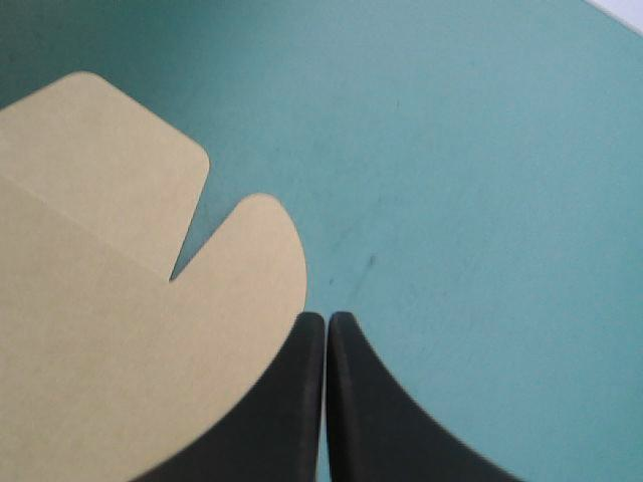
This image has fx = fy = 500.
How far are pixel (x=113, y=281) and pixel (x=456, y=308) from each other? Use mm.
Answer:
Pixel (x=456, y=308) lies at a distance from pixel (x=113, y=281) of about 270mm.
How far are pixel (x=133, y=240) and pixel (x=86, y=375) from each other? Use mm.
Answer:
Pixel (x=86, y=375) lies at a distance from pixel (x=133, y=240) of about 96mm.
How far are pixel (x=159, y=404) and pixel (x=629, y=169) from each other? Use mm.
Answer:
Pixel (x=629, y=169) lies at a distance from pixel (x=159, y=404) of about 466mm.
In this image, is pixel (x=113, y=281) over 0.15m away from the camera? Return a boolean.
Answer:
true
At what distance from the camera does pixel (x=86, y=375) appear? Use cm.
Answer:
The depth of pixel (x=86, y=375) is 33.9cm.
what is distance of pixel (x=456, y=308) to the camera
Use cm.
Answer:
Seen from the camera, pixel (x=456, y=308) lies at a depth of 41.6cm.
